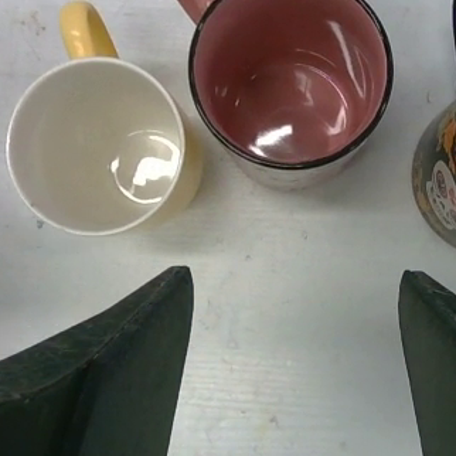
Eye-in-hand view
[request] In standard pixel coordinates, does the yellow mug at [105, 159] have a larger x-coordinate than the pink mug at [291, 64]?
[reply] no
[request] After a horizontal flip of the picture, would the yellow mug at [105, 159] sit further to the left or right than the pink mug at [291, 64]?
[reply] right
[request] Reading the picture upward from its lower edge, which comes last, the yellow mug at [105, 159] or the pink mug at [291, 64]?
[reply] the pink mug
